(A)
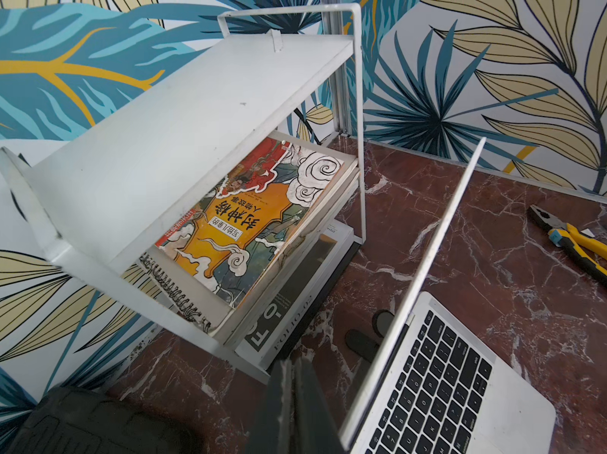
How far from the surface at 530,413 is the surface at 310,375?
38.6 centimeters.
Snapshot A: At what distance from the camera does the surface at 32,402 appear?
38.6 centimeters.
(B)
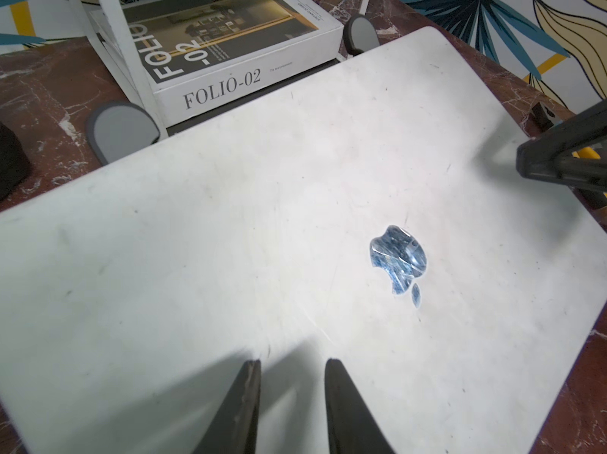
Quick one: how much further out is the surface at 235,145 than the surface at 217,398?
3.6 centimeters.
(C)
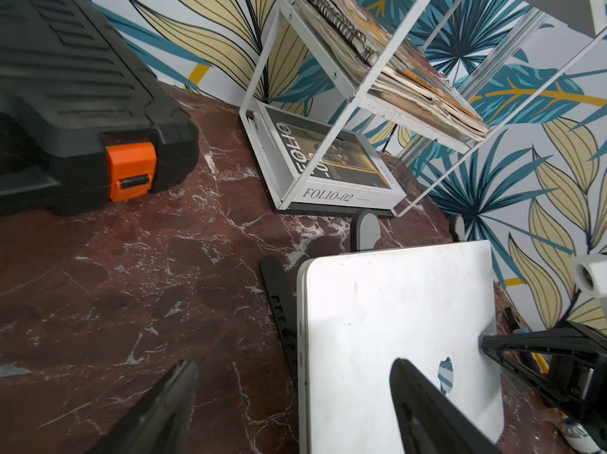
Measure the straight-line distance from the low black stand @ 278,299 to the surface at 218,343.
7.4 centimeters.
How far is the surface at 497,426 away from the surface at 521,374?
8.0 centimeters.
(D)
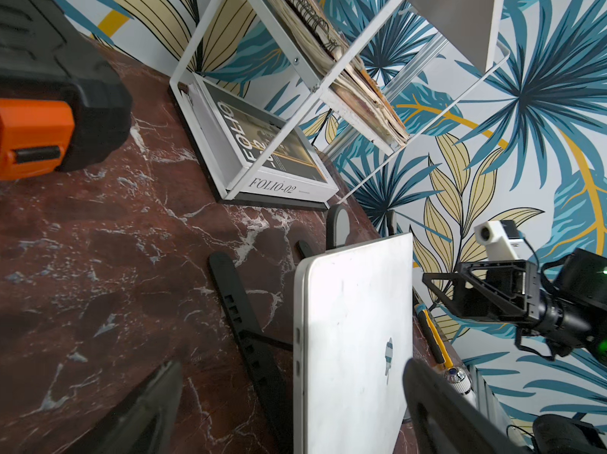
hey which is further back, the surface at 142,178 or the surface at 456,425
The surface at 142,178.
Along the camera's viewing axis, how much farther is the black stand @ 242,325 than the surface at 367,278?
4.0 centimeters.
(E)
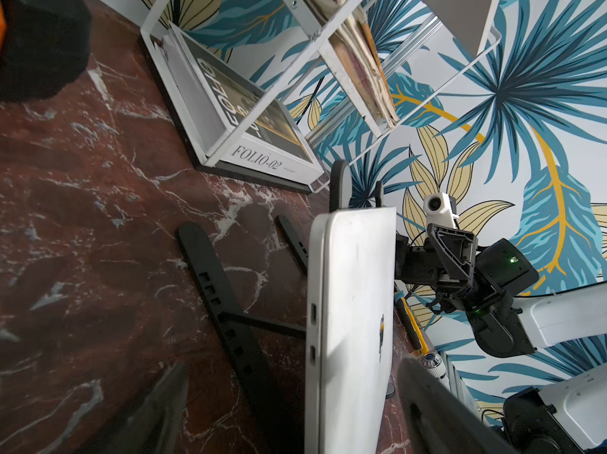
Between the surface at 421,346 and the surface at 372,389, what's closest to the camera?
The surface at 372,389.
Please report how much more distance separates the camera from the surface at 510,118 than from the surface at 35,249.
54.0 centimeters.
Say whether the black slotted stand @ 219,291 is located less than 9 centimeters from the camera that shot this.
No.
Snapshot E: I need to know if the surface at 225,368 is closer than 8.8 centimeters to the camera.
No.
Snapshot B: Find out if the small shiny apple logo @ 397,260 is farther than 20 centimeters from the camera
No.
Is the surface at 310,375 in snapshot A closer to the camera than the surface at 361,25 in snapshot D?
Yes.
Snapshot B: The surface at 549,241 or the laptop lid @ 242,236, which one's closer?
The laptop lid @ 242,236.
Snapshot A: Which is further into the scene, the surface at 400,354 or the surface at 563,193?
The surface at 563,193.
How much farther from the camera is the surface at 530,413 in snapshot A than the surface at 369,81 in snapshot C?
8.1 centimeters.
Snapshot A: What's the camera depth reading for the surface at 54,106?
30.0 centimeters.
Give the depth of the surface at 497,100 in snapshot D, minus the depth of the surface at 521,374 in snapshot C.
42.5 centimeters.
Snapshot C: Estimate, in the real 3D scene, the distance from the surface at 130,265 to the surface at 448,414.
23.5 centimeters.
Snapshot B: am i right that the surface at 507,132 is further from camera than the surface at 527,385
Yes.
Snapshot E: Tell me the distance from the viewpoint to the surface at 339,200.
15.1 centimeters.
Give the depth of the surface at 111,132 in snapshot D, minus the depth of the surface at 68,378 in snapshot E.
7.5 centimeters.
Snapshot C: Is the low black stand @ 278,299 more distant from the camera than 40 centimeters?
No.
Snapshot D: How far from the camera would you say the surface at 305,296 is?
11.8 centimeters.
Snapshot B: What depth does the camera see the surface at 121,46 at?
18.5 centimeters.
